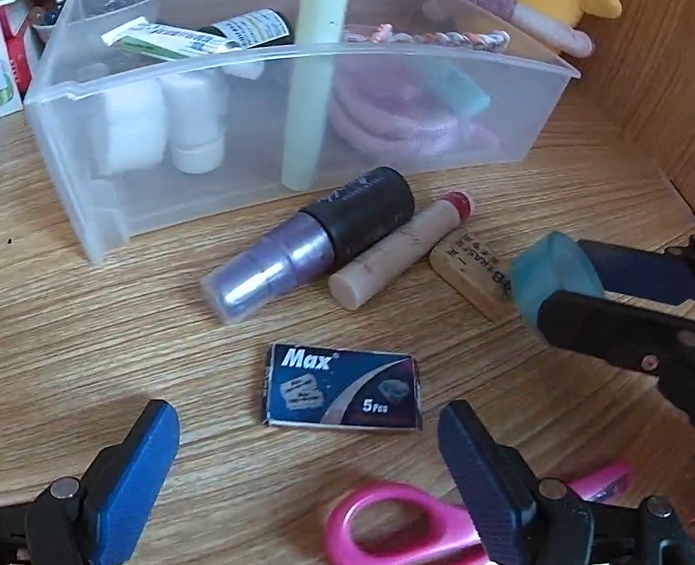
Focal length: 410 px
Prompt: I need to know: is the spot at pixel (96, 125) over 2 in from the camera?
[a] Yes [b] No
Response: a

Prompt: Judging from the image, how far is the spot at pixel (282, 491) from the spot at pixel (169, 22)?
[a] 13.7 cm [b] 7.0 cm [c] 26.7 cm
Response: c

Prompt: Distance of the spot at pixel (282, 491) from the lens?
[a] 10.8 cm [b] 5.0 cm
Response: a

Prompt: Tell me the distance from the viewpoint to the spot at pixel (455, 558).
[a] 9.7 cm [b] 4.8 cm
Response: a

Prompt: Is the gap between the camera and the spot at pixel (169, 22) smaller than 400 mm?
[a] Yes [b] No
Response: a

